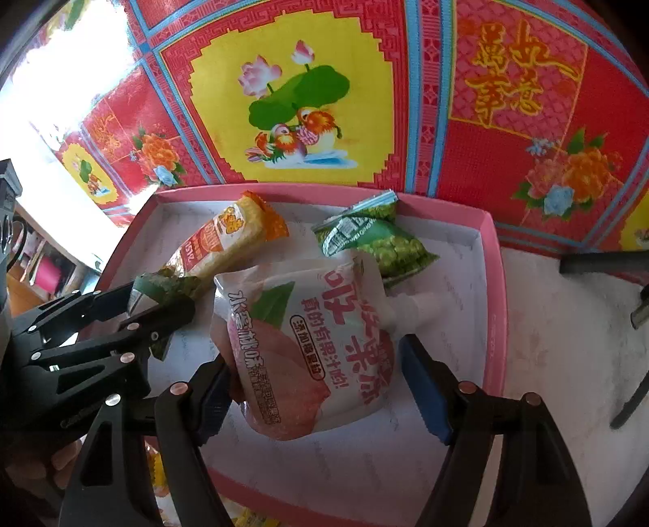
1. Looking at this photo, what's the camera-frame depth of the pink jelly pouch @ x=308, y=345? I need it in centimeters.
Roughly 8.6 cm.
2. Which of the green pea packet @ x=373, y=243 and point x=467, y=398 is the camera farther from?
The green pea packet @ x=373, y=243 is deeper.
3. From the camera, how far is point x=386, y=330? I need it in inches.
Point x=386, y=330 sits about 4.0 in away.
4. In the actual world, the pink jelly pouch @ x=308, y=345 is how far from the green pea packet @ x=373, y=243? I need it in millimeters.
approx 60 mm
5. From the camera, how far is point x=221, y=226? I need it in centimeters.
Roughly 15.1 cm.
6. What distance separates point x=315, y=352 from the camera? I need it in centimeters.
Around 8.6 cm.
